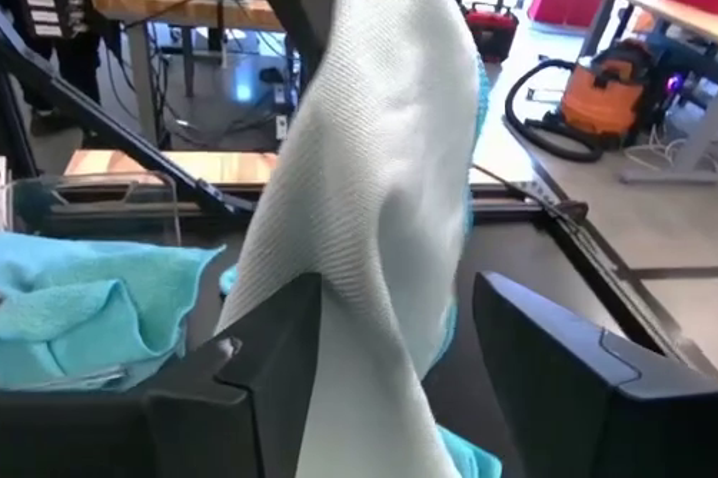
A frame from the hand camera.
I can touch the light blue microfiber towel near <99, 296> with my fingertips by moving 9.4 in left, 5.8 in down and 9.8 in forward.
